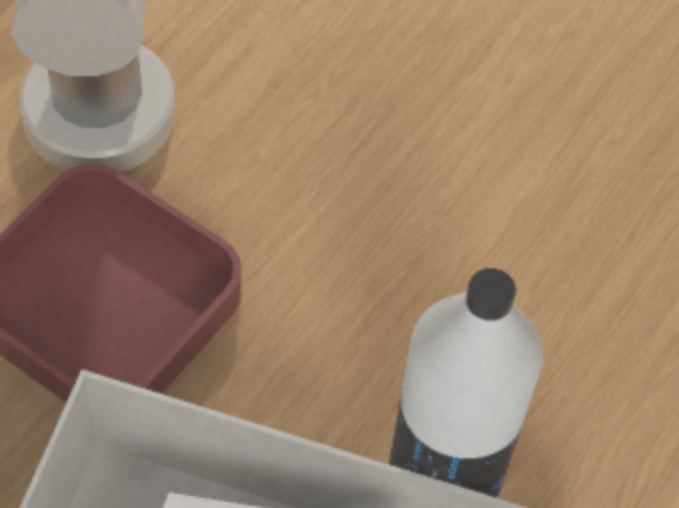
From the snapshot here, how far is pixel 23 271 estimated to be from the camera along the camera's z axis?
138.3 cm

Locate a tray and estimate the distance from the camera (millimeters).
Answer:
[101,285], 1380 millimeters

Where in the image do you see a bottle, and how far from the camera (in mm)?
(467, 387), 1070 mm

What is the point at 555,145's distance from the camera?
4.885 ft

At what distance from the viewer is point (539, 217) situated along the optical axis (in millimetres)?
1445

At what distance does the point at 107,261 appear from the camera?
4.571 ft

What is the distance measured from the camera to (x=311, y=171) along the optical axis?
1460mm
